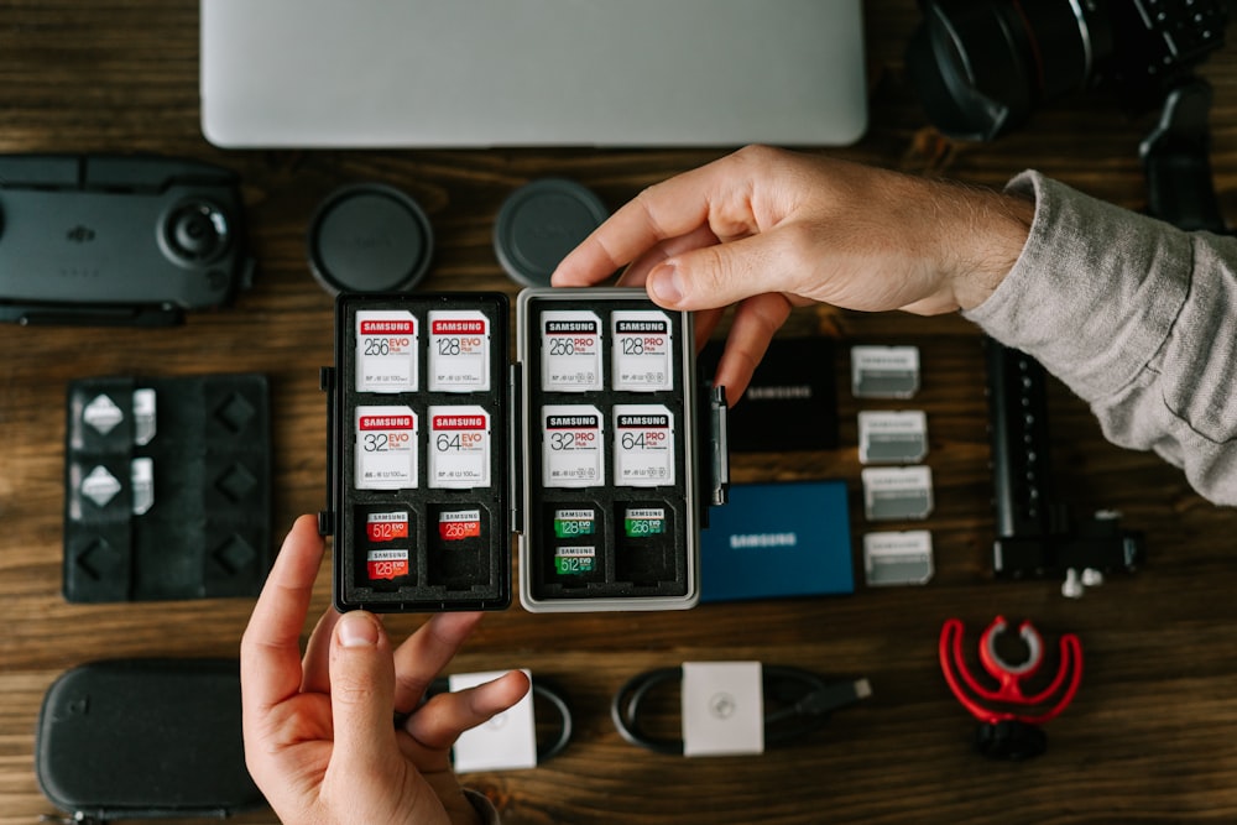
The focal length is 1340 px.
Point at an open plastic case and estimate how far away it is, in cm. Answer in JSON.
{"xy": [520, 452], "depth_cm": 55.2}
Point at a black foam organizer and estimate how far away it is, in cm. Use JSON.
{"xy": [166, 489], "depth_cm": 65.7}
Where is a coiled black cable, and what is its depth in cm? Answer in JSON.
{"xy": [781, 705], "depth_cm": 66.8}
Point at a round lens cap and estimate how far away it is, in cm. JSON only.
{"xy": [370, 240], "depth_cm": 66.9}
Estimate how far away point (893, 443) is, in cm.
68.6
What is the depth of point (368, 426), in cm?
55.0
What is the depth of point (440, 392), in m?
0.556
